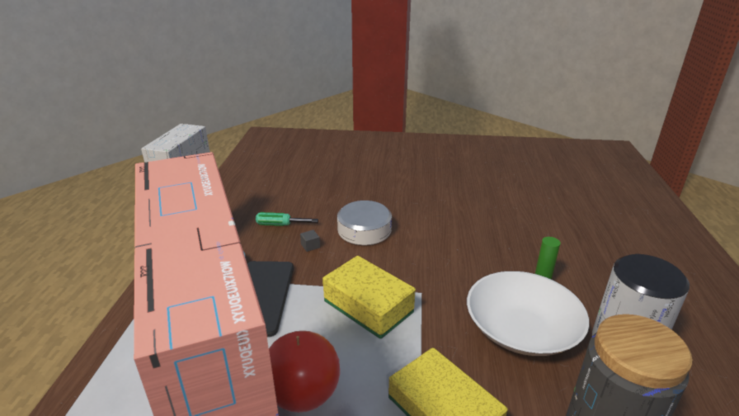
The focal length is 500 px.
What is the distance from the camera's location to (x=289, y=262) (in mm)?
712

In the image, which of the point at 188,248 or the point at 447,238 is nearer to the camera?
the point at 188,248

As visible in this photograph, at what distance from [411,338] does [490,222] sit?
299 millimetres

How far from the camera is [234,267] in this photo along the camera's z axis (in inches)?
9.68

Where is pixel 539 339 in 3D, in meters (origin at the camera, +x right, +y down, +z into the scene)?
(0.203, 0.157, 0.595)

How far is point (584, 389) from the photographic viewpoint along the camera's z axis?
0.442 metres

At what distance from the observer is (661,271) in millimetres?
537

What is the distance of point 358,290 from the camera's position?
613 millimetres

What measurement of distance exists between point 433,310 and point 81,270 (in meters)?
2.079

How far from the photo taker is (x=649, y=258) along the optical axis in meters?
0.557

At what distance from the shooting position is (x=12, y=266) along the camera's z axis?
2.234 m

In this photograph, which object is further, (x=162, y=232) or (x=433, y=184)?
(x=433, y=184)

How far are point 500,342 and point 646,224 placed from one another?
0.423m

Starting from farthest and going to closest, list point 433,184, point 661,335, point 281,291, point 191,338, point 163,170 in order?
1. point 433,184
2. point 281,291
3. point 661,335
4. point 163,170
5. point 191,338

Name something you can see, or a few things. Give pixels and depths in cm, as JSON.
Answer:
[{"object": "block", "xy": [310, 240], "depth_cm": 74.2}, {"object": "jar", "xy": [632, 370], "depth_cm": 39.3}, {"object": "cylinder", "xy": [548, 257], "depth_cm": 65.6}, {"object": "bowl", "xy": [527, 313], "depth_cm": 63.4}]

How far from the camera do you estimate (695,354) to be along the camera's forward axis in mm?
581

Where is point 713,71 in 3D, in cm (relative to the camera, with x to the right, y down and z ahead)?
(165.2, -65.5, 239.5)

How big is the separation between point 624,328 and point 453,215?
0.427 m
